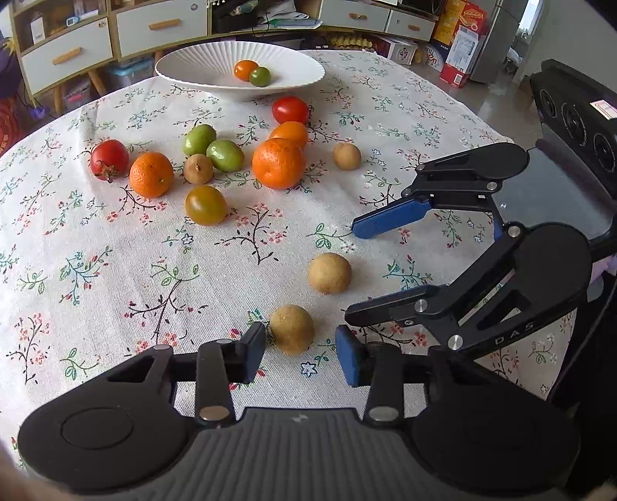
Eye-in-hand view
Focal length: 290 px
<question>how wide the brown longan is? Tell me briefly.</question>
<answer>Just about 2.4 centimeters.</answer>
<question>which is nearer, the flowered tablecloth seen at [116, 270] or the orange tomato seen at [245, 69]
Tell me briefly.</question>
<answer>Going with the flowered tablecloth.</answer>
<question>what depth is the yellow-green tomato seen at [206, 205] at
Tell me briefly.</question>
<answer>Estimated at 18.5 centimeters.</answer>
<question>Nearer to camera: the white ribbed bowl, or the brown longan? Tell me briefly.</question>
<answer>The brown longan.</answer>
